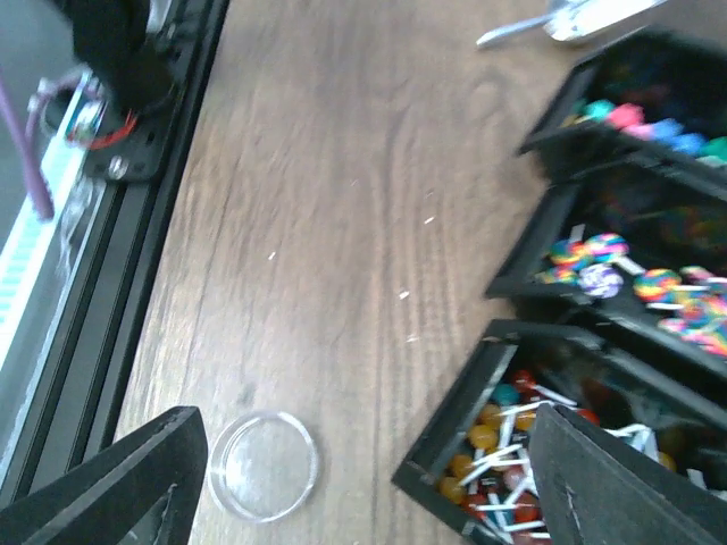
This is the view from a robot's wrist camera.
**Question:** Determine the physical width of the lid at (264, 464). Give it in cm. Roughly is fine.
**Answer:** 7 cm wide.

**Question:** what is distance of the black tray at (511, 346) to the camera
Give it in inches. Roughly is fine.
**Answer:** About 10 in from the camera.

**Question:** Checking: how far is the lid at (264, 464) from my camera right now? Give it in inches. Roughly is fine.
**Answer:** It's 11 in away.

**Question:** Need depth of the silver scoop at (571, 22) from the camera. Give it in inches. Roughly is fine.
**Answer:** It's about 17 in away.

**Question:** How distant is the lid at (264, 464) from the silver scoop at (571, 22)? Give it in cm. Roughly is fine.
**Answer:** Just about 48 cm.

